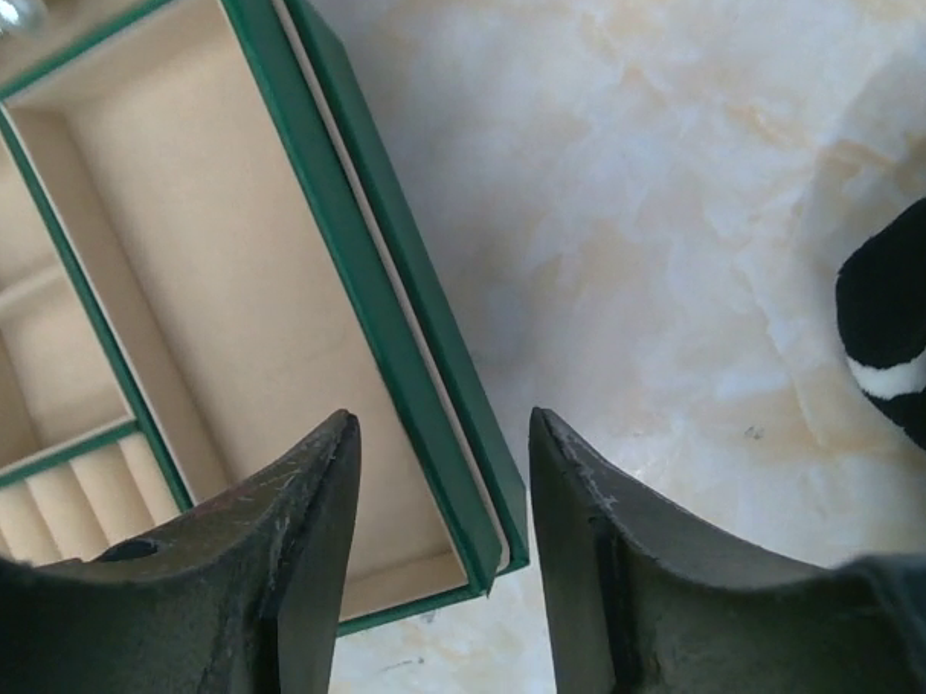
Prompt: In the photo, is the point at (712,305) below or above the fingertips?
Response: above

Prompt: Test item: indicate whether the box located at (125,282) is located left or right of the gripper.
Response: left

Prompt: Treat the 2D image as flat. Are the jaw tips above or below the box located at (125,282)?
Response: below

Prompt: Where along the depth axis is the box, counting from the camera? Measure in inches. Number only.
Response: 6.9

